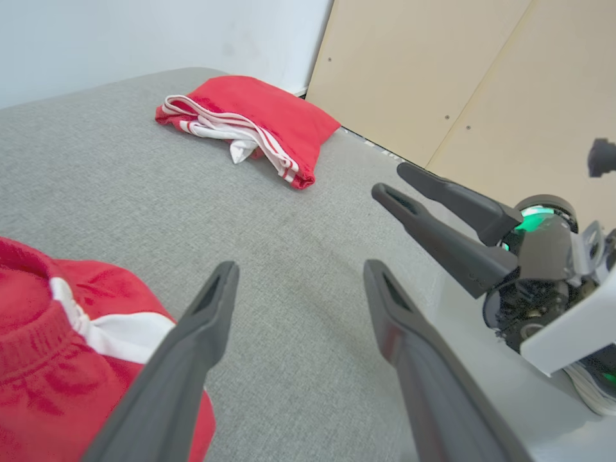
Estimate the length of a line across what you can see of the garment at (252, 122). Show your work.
Physical span ≈ 16.2 cm
Edges: (188, 94), (319, 153)
Span in pixels = √((319 − 188)² + (153 − 94)²) = 144 px
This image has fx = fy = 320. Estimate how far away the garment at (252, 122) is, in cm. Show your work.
Depth = focal length × physical span ÷ span in pixels = 320 × 16.2 ÷ 144 = 36.0 cm
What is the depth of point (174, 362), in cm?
6.6
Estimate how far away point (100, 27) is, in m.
0.51
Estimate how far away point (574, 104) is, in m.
0.97
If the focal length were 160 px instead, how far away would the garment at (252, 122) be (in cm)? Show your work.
Depth = focal length × physical span ÷ span in pixels = 160 × 16.2 ÷ 144 = 18.0 cm
